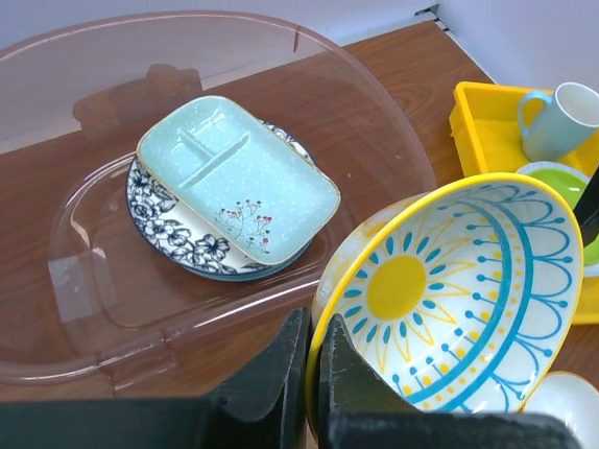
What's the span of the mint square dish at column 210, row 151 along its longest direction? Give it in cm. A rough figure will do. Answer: about 22 cm
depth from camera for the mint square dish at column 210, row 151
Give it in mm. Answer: about 469 mm
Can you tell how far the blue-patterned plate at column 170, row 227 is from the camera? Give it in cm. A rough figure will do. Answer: about 43 cm
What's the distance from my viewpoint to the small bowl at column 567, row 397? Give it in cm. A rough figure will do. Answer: about 41 cm
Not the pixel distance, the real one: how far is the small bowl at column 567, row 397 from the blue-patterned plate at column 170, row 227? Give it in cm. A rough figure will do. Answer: about 45 cm
